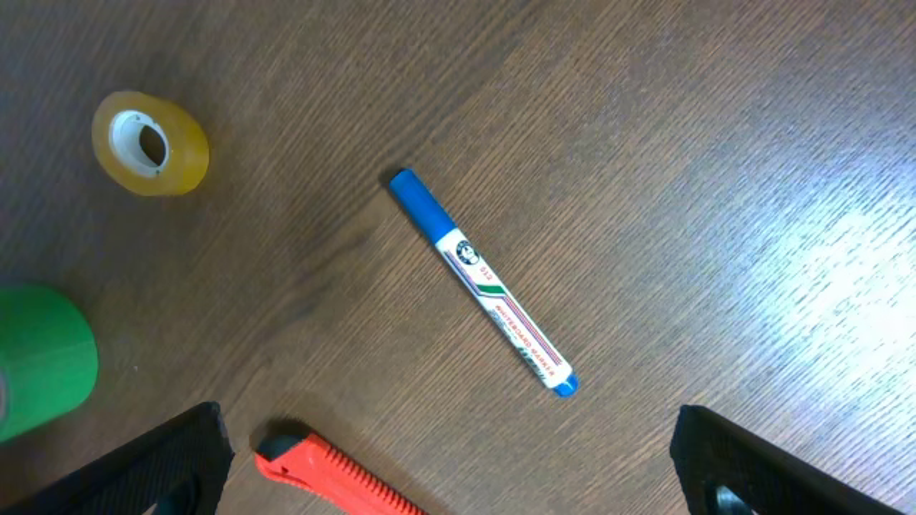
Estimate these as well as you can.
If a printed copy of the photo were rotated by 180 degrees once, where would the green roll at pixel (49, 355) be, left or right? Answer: Right
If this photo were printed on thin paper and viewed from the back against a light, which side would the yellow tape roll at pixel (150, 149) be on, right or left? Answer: Right
